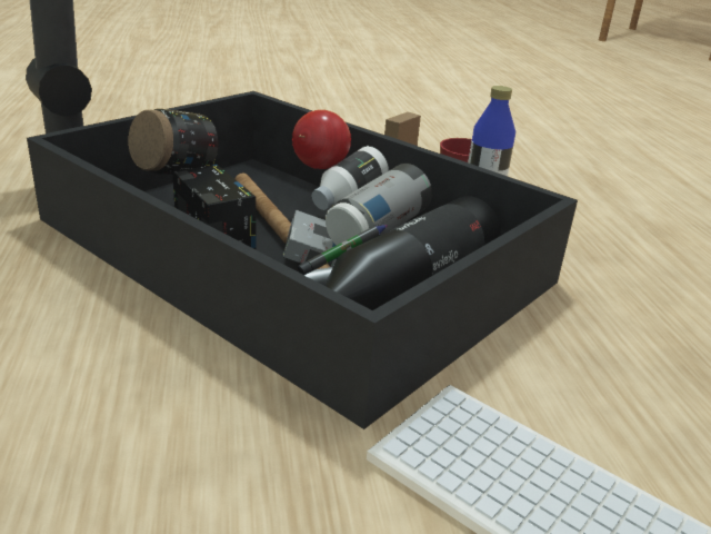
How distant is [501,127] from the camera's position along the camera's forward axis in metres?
1.002

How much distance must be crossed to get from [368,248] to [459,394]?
19.4cm

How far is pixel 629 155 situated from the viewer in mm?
1409

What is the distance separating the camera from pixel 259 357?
2.385ft

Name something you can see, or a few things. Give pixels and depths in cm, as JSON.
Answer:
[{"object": "jar", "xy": [172, 140], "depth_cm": 91.0}, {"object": "box", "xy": [217, 201], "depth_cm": 86.5}, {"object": "marker", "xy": [339, 249], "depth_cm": 80.1}]

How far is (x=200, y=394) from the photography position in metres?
0.678

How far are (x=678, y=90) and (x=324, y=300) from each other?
1681mm

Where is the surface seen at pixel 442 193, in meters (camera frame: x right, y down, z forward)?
(0.123, -0.105, 0.983)

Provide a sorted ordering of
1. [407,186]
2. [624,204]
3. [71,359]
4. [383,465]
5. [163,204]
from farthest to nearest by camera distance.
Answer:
[624,204] → [407,186] → [163,204] → [71,359] → [383,465]

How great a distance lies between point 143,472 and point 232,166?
2.305ft

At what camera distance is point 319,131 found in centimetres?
94.3

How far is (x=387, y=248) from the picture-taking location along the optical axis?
78.0 cm

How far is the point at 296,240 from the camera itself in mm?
859

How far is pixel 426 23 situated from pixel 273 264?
213.3cm

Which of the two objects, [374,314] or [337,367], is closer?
[374,314]

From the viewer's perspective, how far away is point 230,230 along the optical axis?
2.926 ft

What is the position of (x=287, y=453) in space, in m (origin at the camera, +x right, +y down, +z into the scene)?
(-0.061, 0.165, 0.617)

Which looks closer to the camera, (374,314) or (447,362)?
(374,314)
